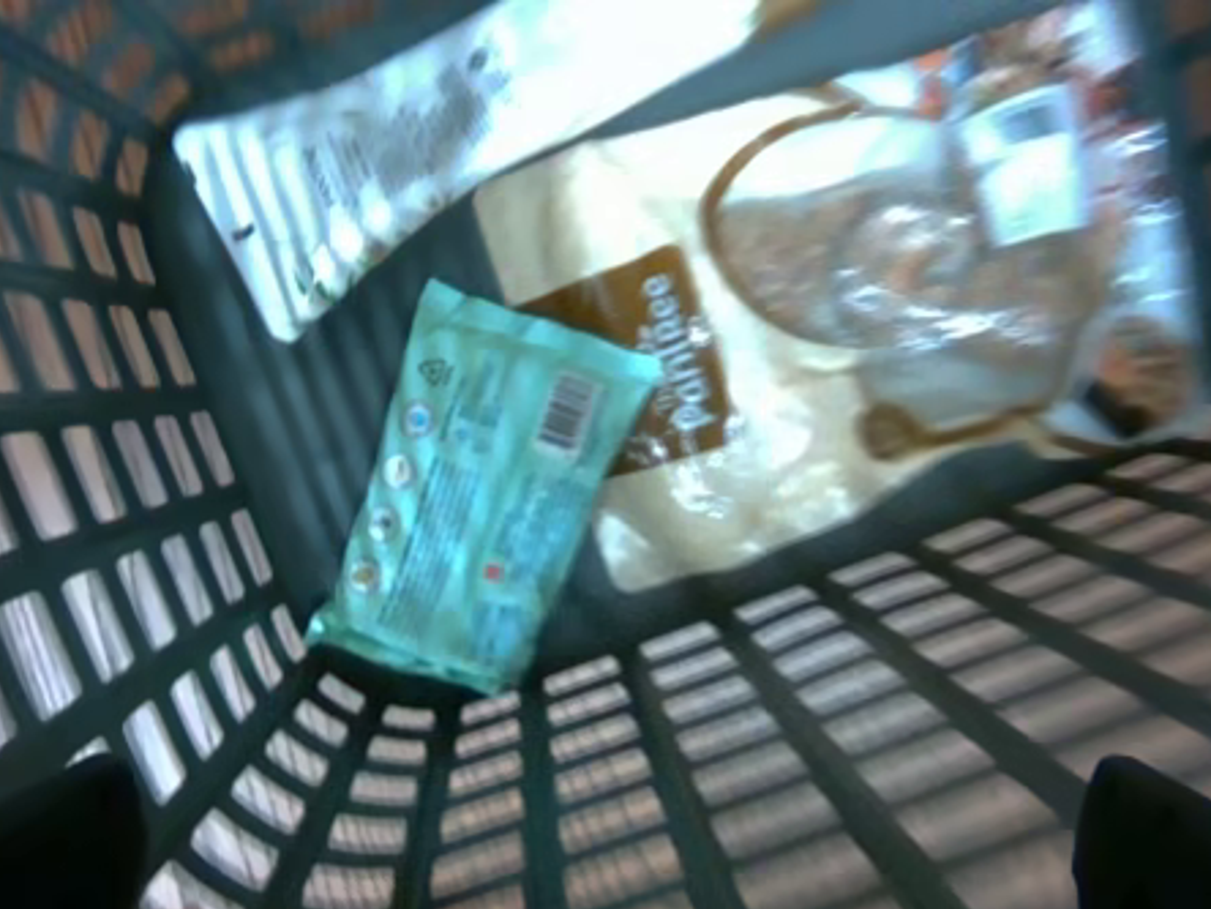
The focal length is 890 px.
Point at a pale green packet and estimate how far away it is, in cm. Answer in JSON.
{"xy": [522, 397], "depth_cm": 30.5}
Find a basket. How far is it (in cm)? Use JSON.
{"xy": [42, 465], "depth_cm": 20.8}
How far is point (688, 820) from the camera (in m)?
0.21
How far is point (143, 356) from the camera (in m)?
0.27
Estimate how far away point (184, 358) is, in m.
0.29
